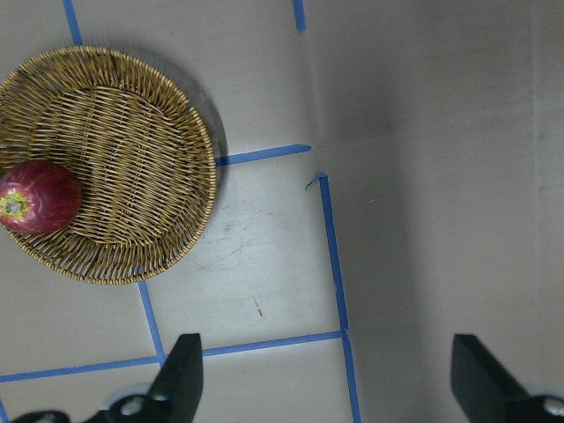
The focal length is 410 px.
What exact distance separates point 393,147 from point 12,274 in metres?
0.49

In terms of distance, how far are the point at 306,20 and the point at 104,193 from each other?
0.30 metres

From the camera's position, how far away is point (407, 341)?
20.86 inches

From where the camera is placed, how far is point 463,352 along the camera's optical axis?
0.440ft

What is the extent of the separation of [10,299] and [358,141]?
18.69 inches

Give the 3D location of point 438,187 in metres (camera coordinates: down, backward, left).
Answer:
(-0.028, -0.476, -0.172)

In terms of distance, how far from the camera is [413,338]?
0.53 meters

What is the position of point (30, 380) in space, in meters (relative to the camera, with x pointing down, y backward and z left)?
(0.228, -0.552, 0.350)

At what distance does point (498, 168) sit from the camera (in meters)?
0.47

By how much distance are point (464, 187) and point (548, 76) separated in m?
0.14

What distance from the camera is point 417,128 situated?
0.46m

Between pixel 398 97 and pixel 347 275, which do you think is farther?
pixel 347 275

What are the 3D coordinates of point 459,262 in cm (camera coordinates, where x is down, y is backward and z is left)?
(6.2, -50.0, -20.6)

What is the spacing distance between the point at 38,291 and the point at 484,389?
546 mm

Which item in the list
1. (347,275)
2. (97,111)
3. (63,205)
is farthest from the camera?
(347,275)

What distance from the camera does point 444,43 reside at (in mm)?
435

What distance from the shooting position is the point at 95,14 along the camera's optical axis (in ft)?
1.42

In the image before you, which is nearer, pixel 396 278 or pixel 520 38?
pixel 520 38

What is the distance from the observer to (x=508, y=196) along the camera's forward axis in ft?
1.56

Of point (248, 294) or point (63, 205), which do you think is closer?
point (63, 205)

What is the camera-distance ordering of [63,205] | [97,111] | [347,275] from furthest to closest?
1. [347,275]
2. [97,111]
3. [63,205]

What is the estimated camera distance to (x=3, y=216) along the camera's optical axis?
15.71 inches

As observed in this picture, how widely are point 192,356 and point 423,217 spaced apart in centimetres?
40.1
